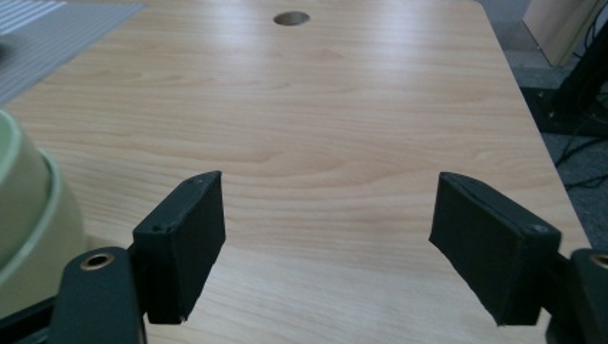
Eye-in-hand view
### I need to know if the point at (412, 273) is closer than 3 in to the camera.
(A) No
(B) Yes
A

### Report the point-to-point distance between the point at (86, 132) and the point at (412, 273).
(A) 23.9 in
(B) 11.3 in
B

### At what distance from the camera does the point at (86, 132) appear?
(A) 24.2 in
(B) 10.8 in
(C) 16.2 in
B

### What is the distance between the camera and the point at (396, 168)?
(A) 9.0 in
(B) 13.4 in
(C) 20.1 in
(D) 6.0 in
A

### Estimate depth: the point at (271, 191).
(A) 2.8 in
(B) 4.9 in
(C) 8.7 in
C

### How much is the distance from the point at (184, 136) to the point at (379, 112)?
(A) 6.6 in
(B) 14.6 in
A

